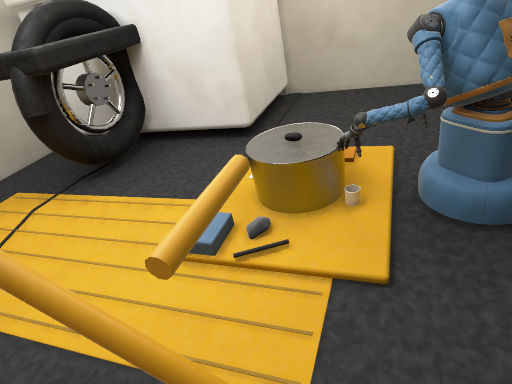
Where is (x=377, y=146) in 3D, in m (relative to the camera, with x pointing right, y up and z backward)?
(0.856, 0.321, -2.442)

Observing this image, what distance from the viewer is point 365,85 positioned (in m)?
3.789

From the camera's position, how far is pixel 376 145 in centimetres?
257.0

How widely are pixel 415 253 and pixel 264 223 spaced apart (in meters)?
0.730

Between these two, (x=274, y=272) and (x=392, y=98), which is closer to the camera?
(x=274, y=272)

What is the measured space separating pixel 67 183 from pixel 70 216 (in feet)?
2.293

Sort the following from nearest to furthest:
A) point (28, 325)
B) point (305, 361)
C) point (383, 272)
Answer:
point (305, 361) → point (383, 272) → point (28, 325)

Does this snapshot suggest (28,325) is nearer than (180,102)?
Yes

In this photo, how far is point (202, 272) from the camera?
5.586 ft

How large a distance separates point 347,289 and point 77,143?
7.274 ft

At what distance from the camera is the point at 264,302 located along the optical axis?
1471mm

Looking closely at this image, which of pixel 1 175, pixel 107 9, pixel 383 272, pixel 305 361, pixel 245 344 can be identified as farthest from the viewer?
pixel 1 175

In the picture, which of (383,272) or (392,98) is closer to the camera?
(383,272)

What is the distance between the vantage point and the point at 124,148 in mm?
3066

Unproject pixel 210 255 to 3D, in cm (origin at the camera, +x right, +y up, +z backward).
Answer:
(-22.8, -31.8, -173.5)

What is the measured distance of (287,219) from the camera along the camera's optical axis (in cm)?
188.4

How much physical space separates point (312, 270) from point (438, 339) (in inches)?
20.98

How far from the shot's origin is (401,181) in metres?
2.095

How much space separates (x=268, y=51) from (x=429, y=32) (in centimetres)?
220.1

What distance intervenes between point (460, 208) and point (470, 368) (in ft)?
2.556

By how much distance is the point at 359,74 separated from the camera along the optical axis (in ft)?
12.302

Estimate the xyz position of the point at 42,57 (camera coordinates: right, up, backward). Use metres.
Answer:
(-1.320, 0.832, -2.143)

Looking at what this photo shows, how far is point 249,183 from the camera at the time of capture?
7.584 ft
